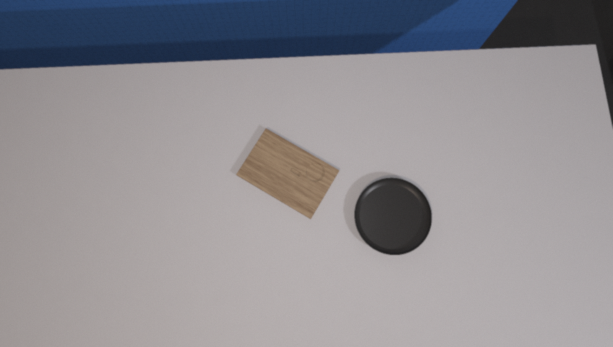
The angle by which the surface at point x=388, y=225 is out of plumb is 90°.
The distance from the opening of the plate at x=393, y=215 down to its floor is 0.01 m.
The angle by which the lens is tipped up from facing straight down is 12°.
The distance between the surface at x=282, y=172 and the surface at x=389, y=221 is 0.21 m.
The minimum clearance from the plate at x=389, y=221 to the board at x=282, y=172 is 0.05 m.
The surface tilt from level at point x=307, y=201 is 0°.
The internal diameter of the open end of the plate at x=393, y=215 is 0.14 m.
